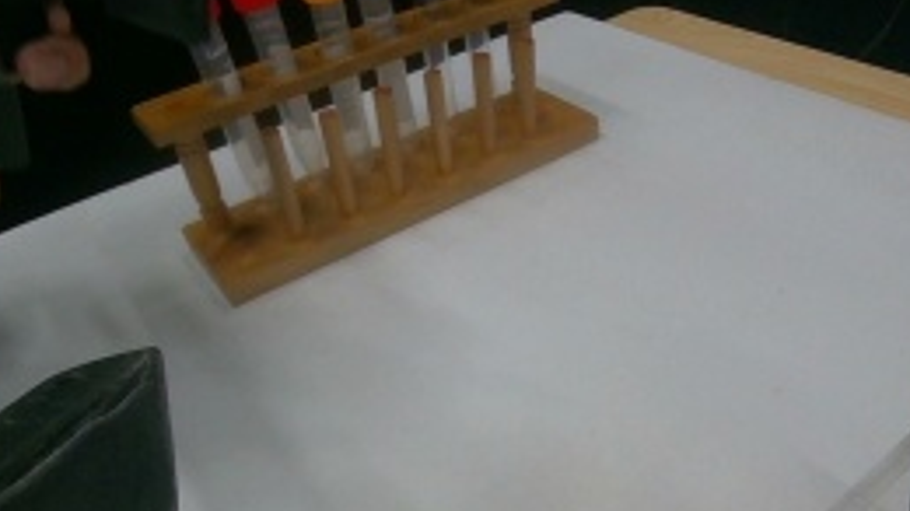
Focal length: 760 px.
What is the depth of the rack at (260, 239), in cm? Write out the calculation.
True span ≈ 20.6 cm
Edges: (197, 201), (535, 57)
Span in pixels = √((535 - 197)² + (201 - 57)²) = 367 px
Distance from the camera = focal length × true span / span in pixels = 760 × 20.6 / 367 = 42.7 cm
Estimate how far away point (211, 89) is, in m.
0.360
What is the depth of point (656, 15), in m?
0.654
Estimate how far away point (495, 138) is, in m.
0.434
